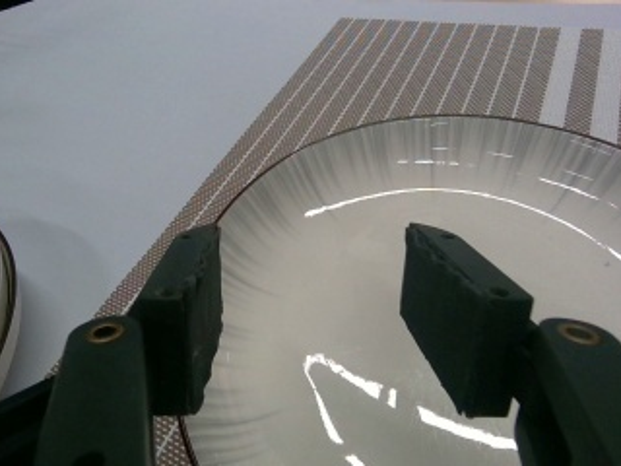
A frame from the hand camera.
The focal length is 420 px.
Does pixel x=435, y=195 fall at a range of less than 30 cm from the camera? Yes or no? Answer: yes
